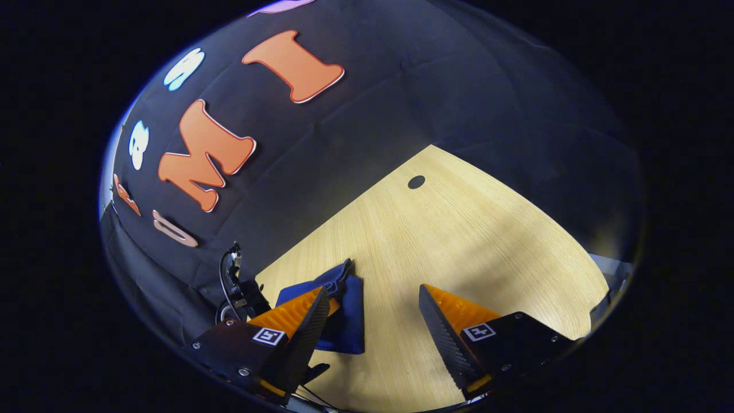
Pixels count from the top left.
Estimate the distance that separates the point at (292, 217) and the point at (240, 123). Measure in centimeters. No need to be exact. 41 centimeters
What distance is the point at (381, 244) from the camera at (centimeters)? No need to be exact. 46 centimeters
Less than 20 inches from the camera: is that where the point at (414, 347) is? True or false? true
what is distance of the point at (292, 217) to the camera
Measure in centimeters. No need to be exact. 62 centimeters
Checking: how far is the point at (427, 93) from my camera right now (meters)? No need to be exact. 0.44 meters
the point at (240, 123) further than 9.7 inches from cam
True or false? true
